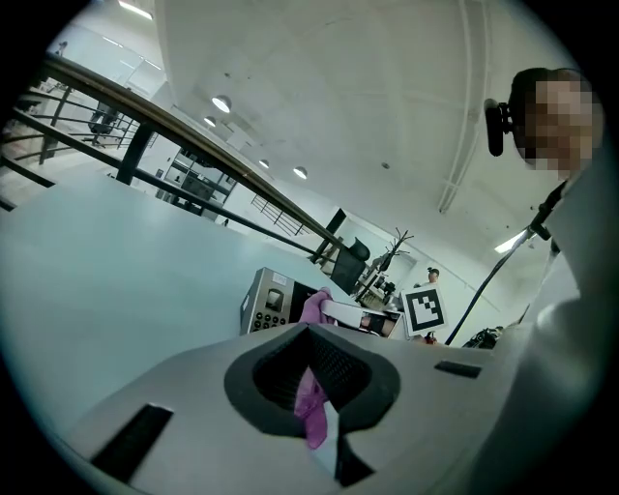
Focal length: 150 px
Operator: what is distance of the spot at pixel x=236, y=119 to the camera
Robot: 3.564 m, roughly.
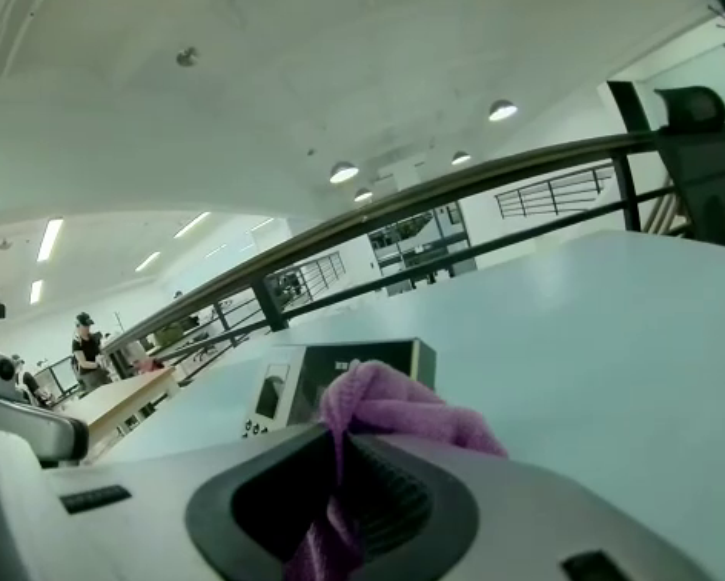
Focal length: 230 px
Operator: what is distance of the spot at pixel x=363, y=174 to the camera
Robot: 5.258 m, roughly.
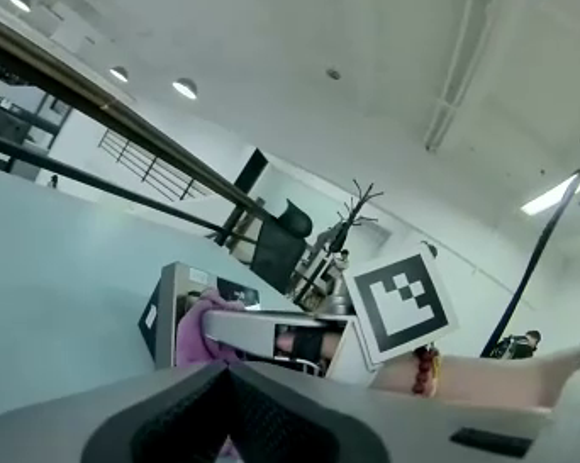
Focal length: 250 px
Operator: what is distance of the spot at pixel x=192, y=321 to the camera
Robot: 0.214 m, roughly.
